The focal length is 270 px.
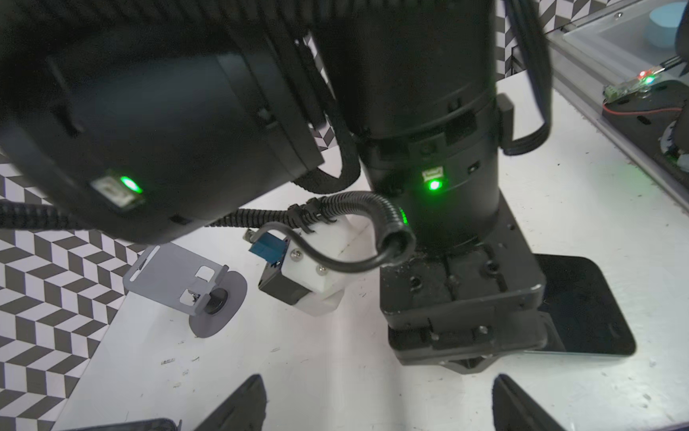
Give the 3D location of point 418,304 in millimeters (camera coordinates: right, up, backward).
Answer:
(29, -33, -100)

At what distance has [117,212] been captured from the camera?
6.8 centimetres

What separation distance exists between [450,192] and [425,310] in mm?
43

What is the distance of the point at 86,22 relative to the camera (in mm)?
58

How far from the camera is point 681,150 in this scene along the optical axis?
19.3cm

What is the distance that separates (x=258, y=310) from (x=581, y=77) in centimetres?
47.6

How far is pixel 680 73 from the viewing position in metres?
0.239

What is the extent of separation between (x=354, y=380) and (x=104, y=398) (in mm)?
337

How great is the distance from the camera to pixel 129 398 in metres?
0.330

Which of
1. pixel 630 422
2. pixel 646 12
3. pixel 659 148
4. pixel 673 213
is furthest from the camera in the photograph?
pixel 646 12

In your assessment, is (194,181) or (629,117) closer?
(194,181)

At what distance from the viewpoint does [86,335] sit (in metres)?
0.433

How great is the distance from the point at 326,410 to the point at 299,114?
22.8 centimetres

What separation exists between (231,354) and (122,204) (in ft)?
0.927

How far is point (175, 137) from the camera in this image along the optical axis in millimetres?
65

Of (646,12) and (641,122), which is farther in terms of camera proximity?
(646,12)

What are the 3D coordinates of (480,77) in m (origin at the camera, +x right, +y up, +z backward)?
(0.038, 0.036, -0.073)

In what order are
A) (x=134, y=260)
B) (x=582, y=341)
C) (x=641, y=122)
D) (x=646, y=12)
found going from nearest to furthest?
(x=582, y=341), (x=641, y=122), (x=646, y=12), (x=134, y=260)

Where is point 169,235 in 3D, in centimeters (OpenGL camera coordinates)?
(-4.7, -0.6, -7.8)

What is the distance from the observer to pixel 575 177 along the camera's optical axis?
0.241 meters

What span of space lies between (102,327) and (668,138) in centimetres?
73.8

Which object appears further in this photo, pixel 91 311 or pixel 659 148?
pixel 91 311

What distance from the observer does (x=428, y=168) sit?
0.279 feet
